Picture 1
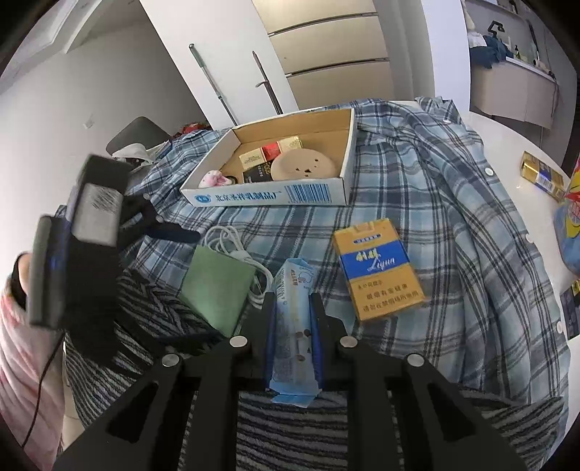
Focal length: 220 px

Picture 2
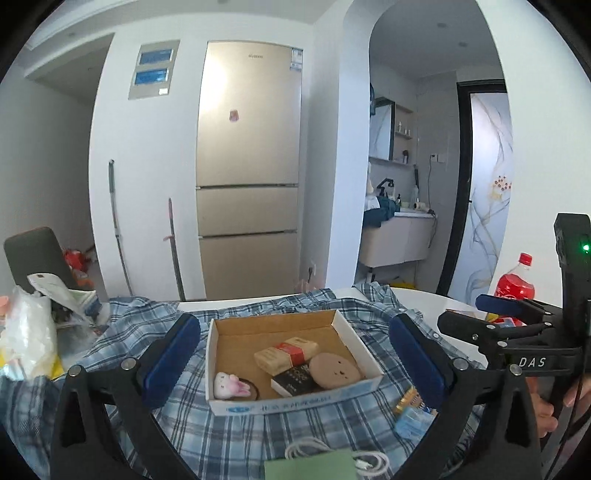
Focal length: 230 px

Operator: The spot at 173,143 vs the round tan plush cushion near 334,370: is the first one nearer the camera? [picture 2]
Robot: Nope.
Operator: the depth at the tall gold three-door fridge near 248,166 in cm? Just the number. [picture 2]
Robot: 103.2
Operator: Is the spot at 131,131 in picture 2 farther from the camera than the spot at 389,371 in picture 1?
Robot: Yep.
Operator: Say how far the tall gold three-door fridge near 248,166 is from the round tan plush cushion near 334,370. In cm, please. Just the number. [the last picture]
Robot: 97.8
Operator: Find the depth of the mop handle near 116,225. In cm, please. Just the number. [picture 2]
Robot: 125.2
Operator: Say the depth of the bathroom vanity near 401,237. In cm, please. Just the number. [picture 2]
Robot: 158.5
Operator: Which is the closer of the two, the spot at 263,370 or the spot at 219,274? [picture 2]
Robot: spot at 263,370
